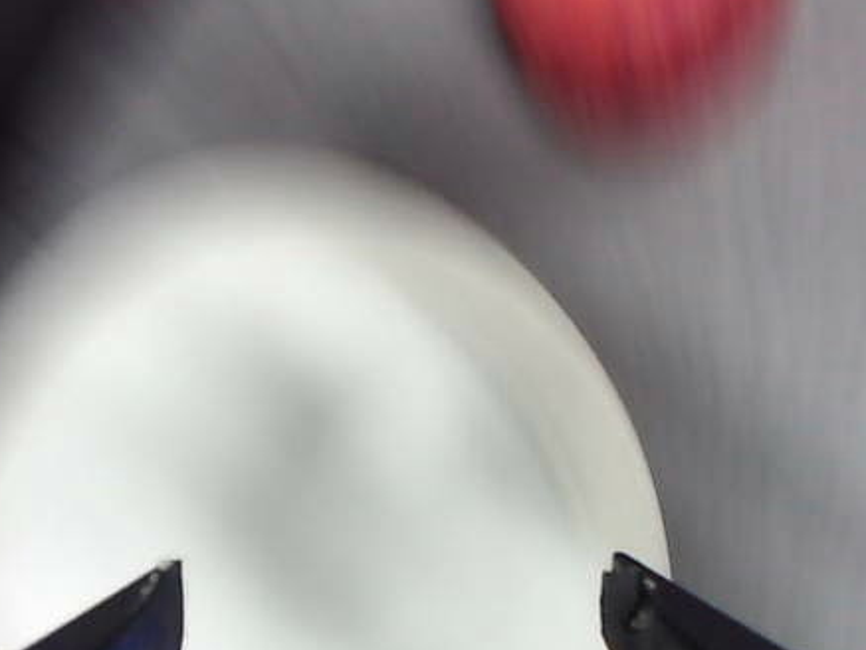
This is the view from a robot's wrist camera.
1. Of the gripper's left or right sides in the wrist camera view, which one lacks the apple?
Left.
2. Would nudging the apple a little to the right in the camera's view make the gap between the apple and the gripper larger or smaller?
Larger.
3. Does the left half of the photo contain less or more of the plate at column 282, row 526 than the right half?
More.
